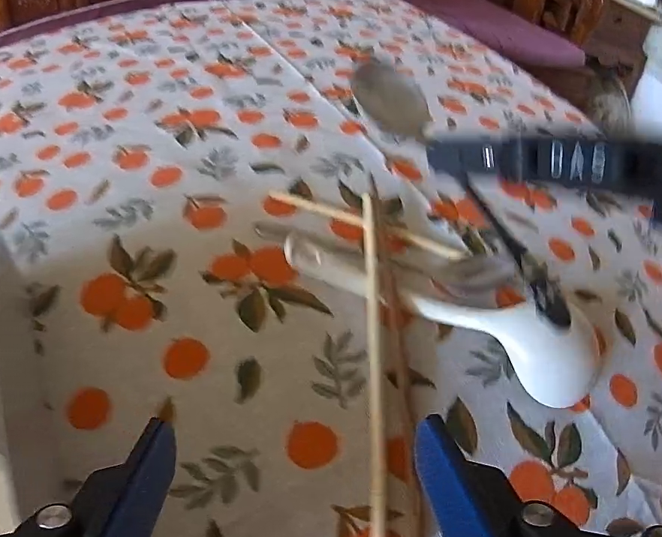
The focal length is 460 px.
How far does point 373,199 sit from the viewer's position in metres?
0.277

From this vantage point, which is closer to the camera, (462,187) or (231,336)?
(231,336)

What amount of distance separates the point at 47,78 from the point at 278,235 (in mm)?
344

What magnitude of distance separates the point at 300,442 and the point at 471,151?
139 millimetres

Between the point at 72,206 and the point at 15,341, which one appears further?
the point at 72,206

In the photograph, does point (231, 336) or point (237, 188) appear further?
point (237, 188)

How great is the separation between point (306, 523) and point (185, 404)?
7.0 centimetres

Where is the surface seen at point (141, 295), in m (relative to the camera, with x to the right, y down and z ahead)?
(-0.093, 0.013, 0.214)

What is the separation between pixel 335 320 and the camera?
8.61 inches

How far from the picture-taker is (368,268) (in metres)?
0.242

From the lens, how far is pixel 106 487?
7.7cm

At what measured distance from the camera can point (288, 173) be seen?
0.293 m

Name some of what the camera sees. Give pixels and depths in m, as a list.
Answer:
- orange-print tablecloth (163,113): 0.335 m
- light wooden chopstick (375,398): 0.192 m
- white ceramic spoon (524,338): 0.198 m

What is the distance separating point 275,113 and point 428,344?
0.224 m

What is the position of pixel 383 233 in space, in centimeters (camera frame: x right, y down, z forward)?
(2.9, -2.0, 25.9)

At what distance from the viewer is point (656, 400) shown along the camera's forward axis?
207 millimetres

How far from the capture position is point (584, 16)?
40.67 inches

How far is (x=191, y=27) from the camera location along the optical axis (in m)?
0.487
